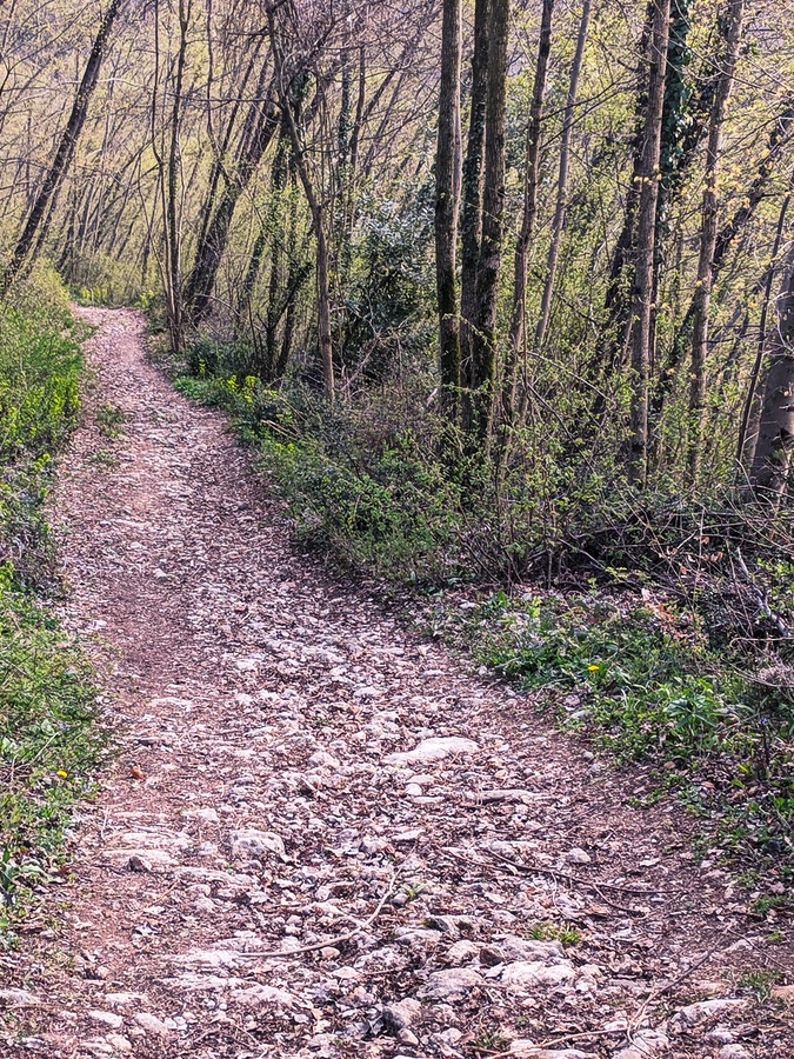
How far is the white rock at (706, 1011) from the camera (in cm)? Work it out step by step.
Endpoints: (674, 1020), (746, 999)
Actual size ≈ 24.4 cm
Size in the image = sqrt((746 - 674)^2 + (1020 - 999)^2) = 75 px
Focal length ≈ 1110 px
Depth = focal length * actual size / size in the image = 1110 * 24.4 / 75 = 361.1 cm
